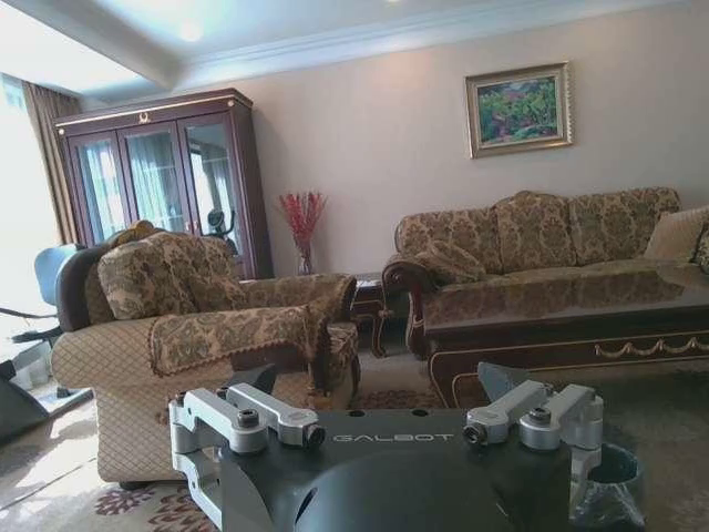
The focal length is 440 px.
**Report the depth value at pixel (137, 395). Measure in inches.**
61.9

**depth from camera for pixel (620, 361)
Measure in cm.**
157.7

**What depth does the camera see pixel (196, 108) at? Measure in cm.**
328.9

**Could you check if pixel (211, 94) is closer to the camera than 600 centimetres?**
yes

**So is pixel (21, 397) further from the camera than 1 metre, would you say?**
yes

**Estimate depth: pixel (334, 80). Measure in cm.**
356.5

